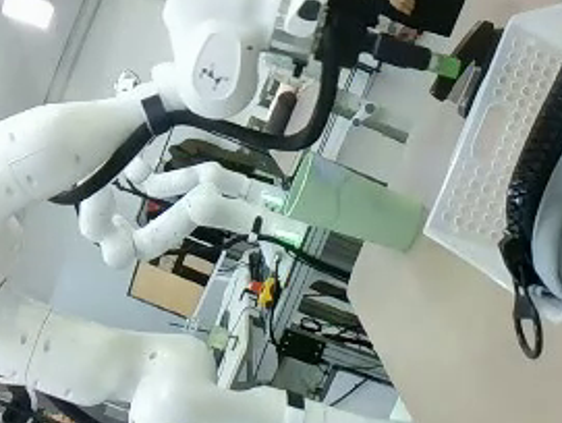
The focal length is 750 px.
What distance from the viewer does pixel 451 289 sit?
28.68 inches

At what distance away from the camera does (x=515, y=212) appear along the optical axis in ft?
1.36

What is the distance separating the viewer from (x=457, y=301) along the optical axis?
70.4 cm

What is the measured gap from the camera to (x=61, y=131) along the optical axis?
82.0 centimetres

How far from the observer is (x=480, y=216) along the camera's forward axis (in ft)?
2.15

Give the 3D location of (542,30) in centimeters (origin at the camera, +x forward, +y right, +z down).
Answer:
(61.6, 22.7, -16.0)

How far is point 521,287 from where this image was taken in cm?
40.9

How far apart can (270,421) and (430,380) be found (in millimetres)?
316

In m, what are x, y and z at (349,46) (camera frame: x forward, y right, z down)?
(0.848, 0.077, -0.190)

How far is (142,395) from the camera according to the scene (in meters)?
0.90

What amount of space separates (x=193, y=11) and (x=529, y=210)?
1.770ft

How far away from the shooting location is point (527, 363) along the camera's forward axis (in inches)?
21.02

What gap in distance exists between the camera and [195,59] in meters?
0.82

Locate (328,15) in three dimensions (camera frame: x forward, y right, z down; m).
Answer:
(0.828, 0.052, -0.222)
